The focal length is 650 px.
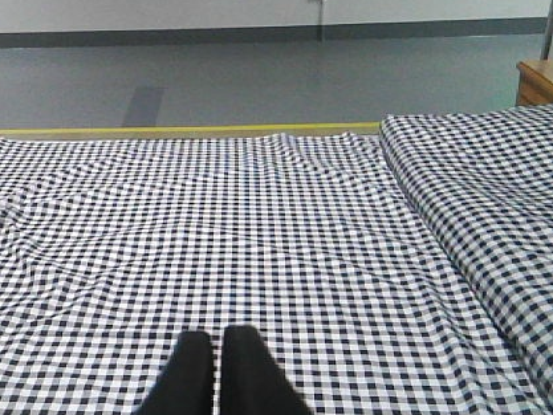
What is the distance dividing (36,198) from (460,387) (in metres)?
0.83

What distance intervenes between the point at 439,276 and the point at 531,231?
0.14m

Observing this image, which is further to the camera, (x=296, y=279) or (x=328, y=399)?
(x=296, y=279)

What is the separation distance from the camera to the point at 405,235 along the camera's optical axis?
3.603 feet

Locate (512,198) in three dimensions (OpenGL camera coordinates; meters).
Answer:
(0.376, 0.015, -1.096)

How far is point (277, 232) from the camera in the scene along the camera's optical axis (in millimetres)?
1100

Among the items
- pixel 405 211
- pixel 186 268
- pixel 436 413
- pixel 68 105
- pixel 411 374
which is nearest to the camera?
pixel 436 413

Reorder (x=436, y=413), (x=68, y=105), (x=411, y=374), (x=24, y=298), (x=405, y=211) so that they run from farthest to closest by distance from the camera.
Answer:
(x=68, y=105)
(x=405, y=211)
(x=24, y=298)
(x=411, y=374)
(x=436, y=413)

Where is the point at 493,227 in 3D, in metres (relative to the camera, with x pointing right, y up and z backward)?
(0.310, -0.029, -0.980)

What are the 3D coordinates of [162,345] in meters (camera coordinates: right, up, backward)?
(-0.145, -0.177, -0.828)

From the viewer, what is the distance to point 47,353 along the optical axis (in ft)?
2.65

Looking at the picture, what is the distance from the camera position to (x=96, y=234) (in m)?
1.09

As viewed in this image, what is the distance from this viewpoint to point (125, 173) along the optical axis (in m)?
1.32

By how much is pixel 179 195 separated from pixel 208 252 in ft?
0.73

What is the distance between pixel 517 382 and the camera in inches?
30.38

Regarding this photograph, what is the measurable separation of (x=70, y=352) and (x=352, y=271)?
16.75 inches

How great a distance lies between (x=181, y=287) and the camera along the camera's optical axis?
94.7 centimetres

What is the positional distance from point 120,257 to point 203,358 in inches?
37.28

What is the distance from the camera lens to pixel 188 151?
143.9cm

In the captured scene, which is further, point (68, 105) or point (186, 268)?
point (68, 105)

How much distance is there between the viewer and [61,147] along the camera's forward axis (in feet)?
4.78

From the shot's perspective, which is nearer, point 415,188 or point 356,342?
point 356,342

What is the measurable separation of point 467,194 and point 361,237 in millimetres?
184
